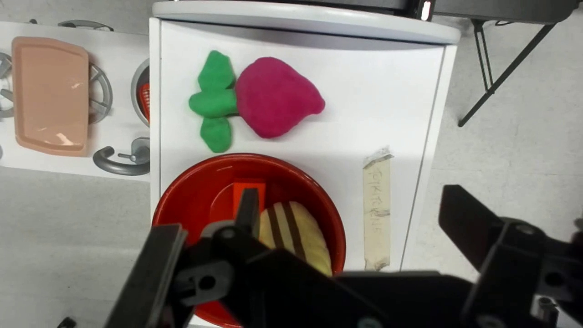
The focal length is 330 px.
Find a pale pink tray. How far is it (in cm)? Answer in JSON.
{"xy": [49, 60], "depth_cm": 64.0}
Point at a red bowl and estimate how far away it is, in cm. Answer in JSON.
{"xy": [195, 204], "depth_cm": 29.6}
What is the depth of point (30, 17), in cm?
109.9
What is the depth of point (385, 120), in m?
0.292
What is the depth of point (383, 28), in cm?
23.6
